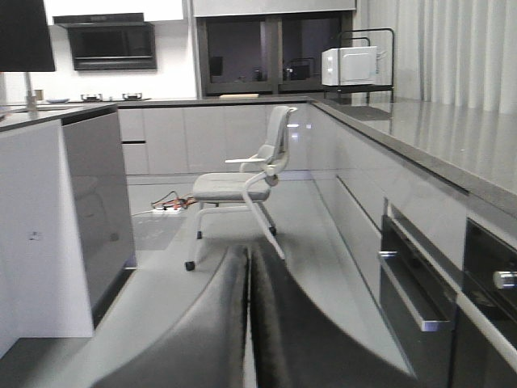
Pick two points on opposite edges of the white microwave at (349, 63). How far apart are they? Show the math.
True span ≈ 24.2 cm
Edges: (349, 48), (349, 85)
Span in pixels = 85 − 48 = 37 px
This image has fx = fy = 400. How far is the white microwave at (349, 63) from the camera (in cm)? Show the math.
Distance from the camera = focal length × true span / span in pixels = 400 × 24.2 / 37 = 261.6 cm
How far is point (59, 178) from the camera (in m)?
1.514
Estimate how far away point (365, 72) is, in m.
2.729
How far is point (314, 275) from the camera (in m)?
2.137
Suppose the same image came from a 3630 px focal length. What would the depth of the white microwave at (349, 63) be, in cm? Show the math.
Distance from the camera = focal length × true span / span in pixels = 3630 × 24.2 / 37 = 2374.2 cm
